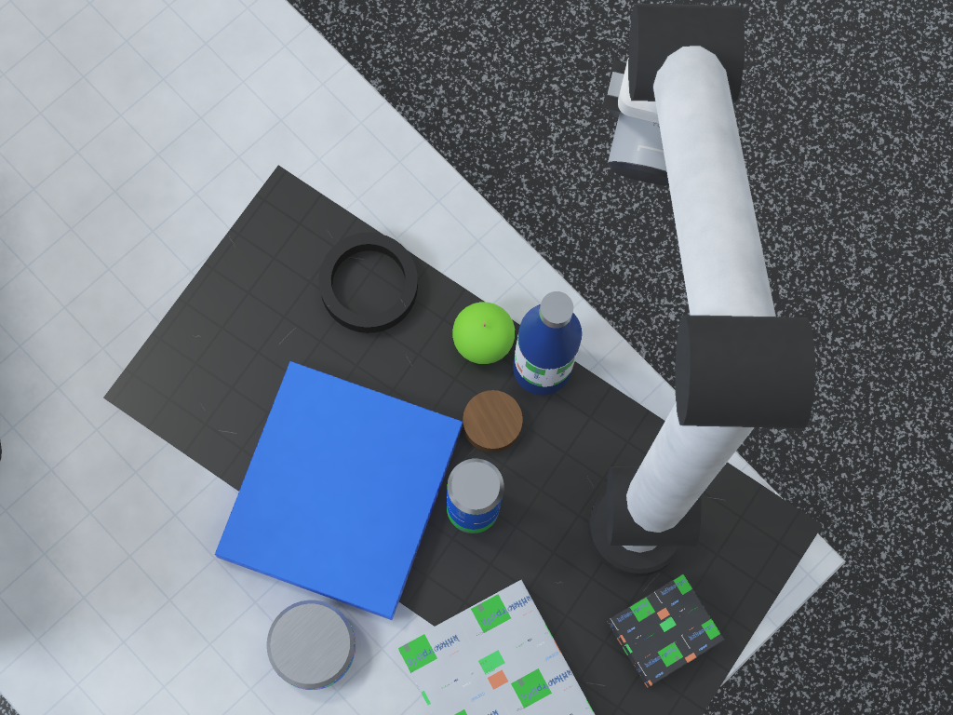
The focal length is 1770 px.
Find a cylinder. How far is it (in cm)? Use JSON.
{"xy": [492, 421], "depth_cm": 178.0}
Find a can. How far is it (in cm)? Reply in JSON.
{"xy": [474, 495], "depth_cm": 164.8}
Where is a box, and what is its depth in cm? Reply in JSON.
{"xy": [664, 630], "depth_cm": 172.6}
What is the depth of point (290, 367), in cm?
178.3
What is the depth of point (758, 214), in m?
2.73
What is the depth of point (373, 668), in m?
1.74
